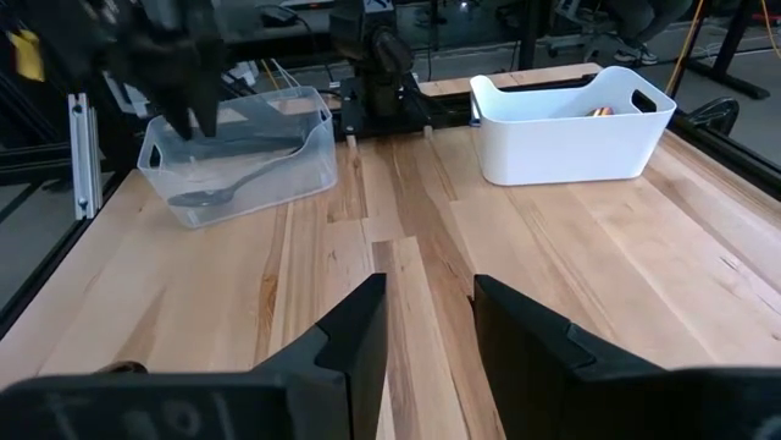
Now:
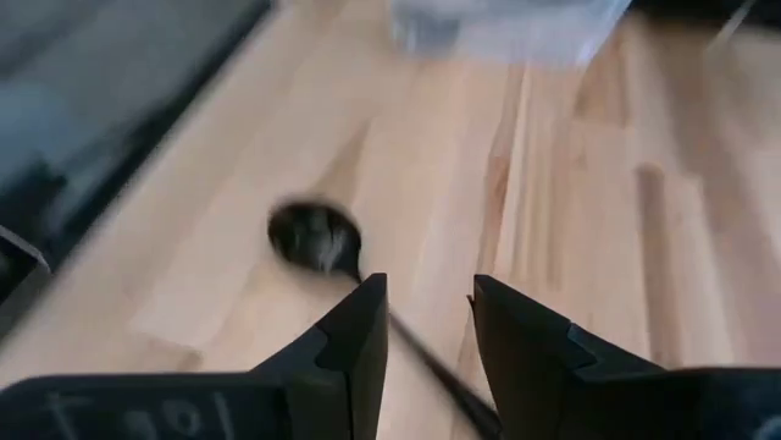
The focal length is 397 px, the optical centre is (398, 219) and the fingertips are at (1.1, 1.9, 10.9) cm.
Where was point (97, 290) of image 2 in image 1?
out of view
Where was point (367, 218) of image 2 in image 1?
[164, 359]
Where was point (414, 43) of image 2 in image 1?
[196, 217]
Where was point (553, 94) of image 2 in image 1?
[310, 213]
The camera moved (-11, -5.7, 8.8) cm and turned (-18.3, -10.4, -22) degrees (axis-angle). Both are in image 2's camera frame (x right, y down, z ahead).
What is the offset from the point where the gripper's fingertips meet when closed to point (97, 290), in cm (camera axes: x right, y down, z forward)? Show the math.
Match in image 1: out of view, so can't triangulate
Estimated depth ≈ 20.7 cm
Right of the camera ≈ -15.9 cm
Down from the camera ≈ 3.7 cm
From the fingertips = (right, down, depth) − fingertips = (-15.9, 3.7, 20.7) − (1.1, 1.9, 10.9) = (-17.0, 1.8, 9.8) cm
Between the fingers? no
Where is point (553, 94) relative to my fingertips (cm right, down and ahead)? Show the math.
Match in image 1: (310, 213)
Lens distortion: small
With the camera's turn undone = (310, 213) rotated by (18.3, 10.4, 22) degrees = (413, 65)
Disparity in x = 413 − 553 = -140 px
Pixels from centre = 413 − 398 = 15 px
Depth = (focal length × move right − pixels from centre × move ahead) ÷ disparity = (397 × (-11) − 15 × 8.8) ÷ (-140) = (-4367 − 132) ÷ (-140) = -4499 ÷ (-140) = 32.1 cm
Right of the camera = (x − centre x) × depth ÷ focal length = (553 − 398) × 32.1 ÷ 397 = 12.5 cm
Down from the camera = (y − centre y) × depth ÷ focal length = (94 − 219) × 32.1 ÷ 397 = -10.1 cm
From the fingertips = (right, down, depth) − fingertips = (12.5, -10.1, 32.1) − (1.1, 1.9, 10.9) = (11.4, -12.0, 21.2) cm
Between the fingers? no
